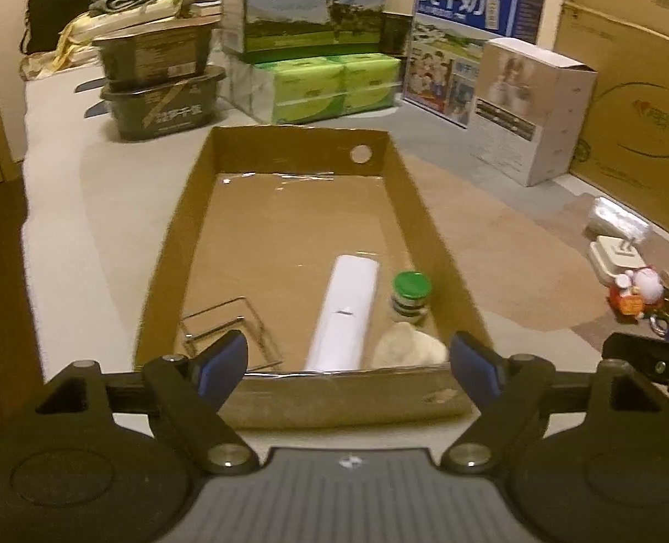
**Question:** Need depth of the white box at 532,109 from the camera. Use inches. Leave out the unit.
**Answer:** 18.4

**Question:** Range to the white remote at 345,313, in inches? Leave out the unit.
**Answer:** 12.2

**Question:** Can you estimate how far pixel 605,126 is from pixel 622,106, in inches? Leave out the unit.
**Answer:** 1.8

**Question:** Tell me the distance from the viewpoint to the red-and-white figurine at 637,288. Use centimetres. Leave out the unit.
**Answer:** 32.7

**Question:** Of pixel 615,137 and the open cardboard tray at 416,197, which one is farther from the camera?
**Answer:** pixel 615,137

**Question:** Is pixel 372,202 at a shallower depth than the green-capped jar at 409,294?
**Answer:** no

